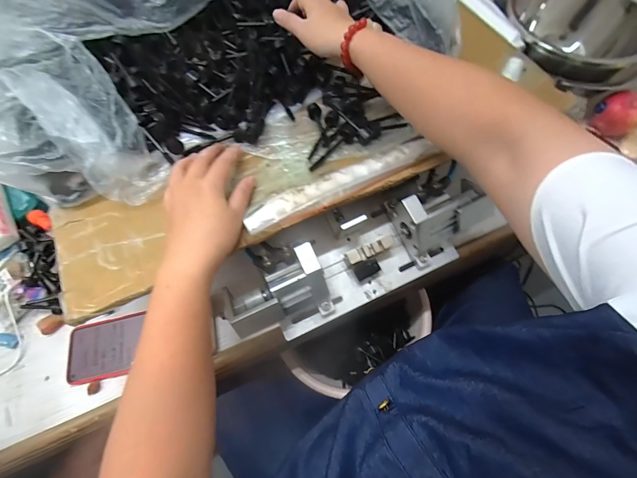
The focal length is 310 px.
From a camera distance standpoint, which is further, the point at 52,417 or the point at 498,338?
the point at 52,417

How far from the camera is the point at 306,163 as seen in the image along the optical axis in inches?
15.12

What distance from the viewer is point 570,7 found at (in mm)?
571

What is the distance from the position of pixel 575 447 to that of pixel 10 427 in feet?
1.970

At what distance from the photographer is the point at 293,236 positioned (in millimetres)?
440

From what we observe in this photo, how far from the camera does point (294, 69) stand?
0.442m

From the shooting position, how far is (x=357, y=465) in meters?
0.245

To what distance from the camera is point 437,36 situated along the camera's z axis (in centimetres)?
39.6

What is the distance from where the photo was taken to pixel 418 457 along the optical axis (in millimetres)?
227

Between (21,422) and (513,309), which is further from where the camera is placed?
(513,309)

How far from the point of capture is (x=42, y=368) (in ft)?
1.396

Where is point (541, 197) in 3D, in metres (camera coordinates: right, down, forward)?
(0.171, -0.032, 0.236)

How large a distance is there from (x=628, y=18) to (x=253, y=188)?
0.725 metres

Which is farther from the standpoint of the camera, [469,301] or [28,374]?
[469,301]

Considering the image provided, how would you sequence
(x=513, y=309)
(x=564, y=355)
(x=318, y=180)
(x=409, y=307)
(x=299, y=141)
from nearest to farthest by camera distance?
1. (x=564, y=355)
2. (x=318, y=180)
3. (x=299, y=141)
4. (x=513, y=309)
5. (x=409, y=307)

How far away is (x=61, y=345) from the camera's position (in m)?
0.431

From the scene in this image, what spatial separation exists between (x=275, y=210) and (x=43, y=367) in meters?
0.402

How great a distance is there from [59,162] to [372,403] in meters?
0.405

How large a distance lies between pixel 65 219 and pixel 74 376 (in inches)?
8.41

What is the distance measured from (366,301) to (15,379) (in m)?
0.492

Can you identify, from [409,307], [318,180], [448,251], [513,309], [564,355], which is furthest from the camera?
[409,307]

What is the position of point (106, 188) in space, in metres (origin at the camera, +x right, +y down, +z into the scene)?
(-0.243, -0.058, 0.352)

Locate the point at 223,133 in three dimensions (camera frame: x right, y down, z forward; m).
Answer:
(-0.122, -0.136, 0.395)
